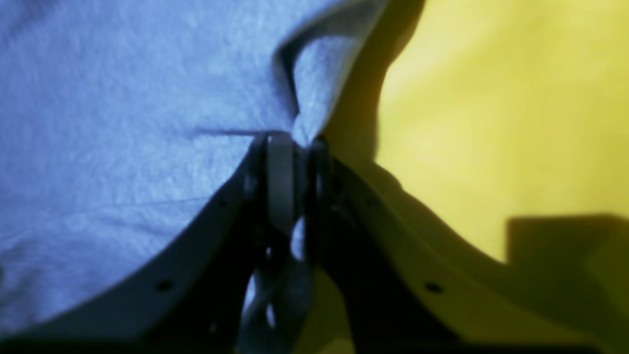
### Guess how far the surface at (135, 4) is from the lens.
About 15.1 cm

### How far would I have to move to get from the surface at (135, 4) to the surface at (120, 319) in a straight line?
About 15.9 cm

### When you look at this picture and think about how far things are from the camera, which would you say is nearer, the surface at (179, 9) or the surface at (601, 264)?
The surface at (601, 264)

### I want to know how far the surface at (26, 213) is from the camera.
About 17.7 cm

